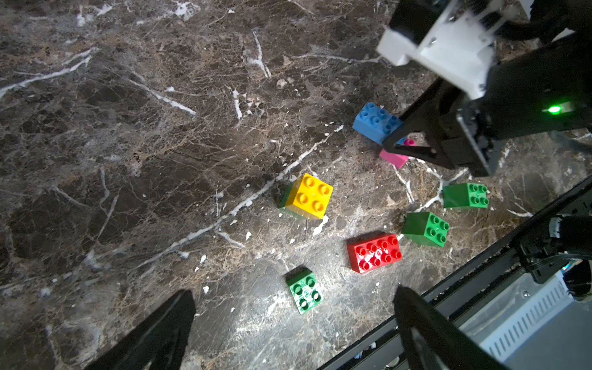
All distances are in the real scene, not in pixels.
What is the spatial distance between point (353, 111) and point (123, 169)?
30.6 cm

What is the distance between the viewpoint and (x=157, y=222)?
0.751ft

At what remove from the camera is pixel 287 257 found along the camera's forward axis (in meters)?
0.253

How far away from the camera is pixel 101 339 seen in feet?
0.657

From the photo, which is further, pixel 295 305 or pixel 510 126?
pixel 295 305

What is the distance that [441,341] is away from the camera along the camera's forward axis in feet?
0.219

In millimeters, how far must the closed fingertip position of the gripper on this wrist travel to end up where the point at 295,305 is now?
175

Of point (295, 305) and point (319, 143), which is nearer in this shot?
point (295, 305)

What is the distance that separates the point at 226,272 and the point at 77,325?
0.460 ft

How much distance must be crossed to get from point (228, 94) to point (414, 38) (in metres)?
0.211

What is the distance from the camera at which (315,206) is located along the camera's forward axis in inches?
7.43

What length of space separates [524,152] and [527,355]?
1.023 ft

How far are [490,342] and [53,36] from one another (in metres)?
0.670

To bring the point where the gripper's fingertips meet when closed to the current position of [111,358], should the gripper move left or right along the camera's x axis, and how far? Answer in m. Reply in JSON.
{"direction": "left", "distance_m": 0.051}

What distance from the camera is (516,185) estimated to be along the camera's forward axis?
0.365 m

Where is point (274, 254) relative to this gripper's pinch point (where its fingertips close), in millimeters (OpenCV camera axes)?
(-19, 34, 156)

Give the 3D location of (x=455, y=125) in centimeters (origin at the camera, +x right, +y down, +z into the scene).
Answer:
(13.3, -4.1, 16.7)

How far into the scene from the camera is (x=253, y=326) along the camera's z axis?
232 mm

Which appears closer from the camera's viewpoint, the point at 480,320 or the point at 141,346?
the point at 141,346

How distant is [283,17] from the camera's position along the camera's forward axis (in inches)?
12.46

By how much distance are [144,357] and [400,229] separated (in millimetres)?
309

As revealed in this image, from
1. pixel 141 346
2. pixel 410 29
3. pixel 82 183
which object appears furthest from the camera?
pixel 82 183

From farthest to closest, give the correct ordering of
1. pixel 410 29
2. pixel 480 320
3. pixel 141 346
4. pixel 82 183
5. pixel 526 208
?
1. pixel 526 208
2. pixel 480 320
3. pixel 82 183
4. pixel 410 29
5. pixel 141 346

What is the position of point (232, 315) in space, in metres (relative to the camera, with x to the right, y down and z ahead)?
(-0.064, 0.141, 0.229)

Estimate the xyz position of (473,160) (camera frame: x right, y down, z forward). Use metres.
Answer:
(0.157, -0.016, 0.178)

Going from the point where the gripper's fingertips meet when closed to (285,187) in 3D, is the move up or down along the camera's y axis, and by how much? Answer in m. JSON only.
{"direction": "up", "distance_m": 0.041}

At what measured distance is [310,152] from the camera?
286mm
